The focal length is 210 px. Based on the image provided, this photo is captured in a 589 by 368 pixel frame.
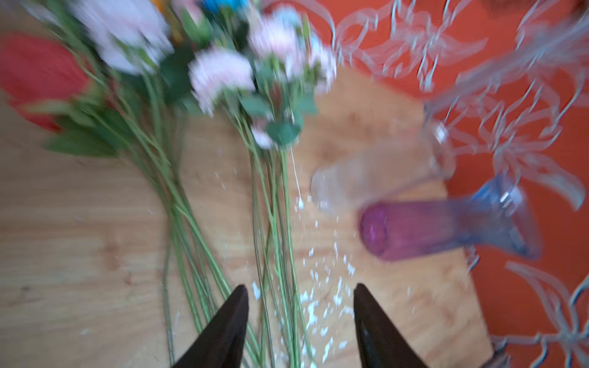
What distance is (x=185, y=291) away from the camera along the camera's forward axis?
23.8 centimetres

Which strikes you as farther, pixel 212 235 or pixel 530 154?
pixel 530 154

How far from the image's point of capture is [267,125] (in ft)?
0.923

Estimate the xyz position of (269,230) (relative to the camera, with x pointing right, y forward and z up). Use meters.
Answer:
(-0.045, 0.313, -0.076)

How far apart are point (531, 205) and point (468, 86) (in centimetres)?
37.9

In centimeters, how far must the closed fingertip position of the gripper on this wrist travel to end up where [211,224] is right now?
21.4

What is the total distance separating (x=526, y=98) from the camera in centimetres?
57.3

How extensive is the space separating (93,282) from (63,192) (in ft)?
0.301

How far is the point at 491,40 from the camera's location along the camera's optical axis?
0.553 metres

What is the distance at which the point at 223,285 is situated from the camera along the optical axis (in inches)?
10.24

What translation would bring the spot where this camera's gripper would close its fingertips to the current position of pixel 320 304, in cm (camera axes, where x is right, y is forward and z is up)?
(3.4, 22.7, -13.5)

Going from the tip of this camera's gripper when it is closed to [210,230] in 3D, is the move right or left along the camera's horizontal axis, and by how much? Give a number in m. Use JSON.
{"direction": "left", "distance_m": 0.116}

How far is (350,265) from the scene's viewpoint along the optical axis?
37.2 centimetres

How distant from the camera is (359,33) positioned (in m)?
0.508

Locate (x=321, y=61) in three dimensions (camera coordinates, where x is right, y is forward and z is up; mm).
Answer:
(37, 354, 185)

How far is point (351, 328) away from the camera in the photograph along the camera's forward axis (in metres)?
0.336

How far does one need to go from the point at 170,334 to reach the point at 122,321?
47 mm

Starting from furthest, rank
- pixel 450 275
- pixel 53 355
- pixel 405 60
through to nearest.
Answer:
pixel 405 60, pixel 450 275, pixel 53 355

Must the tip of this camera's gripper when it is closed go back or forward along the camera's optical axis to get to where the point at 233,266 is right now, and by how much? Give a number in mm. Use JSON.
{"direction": "forward", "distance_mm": 179}

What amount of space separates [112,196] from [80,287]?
3.33 inches

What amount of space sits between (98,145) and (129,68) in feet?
0.294

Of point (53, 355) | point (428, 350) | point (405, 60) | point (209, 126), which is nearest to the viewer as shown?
point (53, 355)

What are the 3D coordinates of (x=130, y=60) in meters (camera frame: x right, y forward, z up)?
(-0.191, 0.232, 0.123)

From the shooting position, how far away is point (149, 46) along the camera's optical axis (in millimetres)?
237

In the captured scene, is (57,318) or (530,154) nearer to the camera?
(57,318)

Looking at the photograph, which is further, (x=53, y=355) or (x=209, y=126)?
(x=209, y=126)

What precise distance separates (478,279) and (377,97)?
599 millimetres
